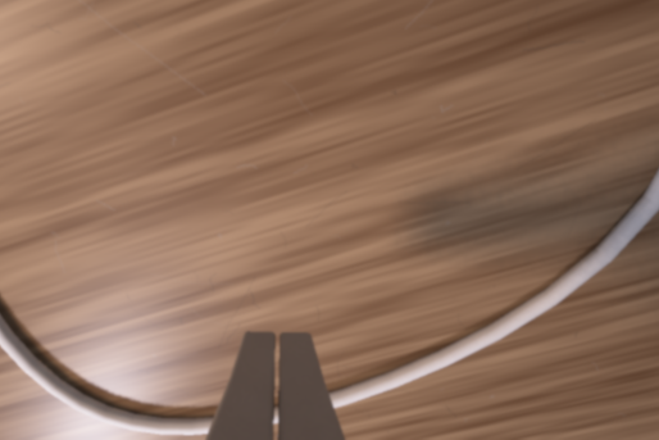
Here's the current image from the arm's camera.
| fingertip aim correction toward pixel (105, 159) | left: 4.9 centimetres and up: 2.2 centimetres |
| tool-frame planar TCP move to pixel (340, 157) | right: 1.7 centimetres and up: 2.3 centimetres |
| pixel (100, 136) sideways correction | left: 5.0 centimetres |
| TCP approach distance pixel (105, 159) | 5.6 centimetres |
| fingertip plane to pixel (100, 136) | 5.6 centimetres |
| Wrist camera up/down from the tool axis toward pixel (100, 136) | up |
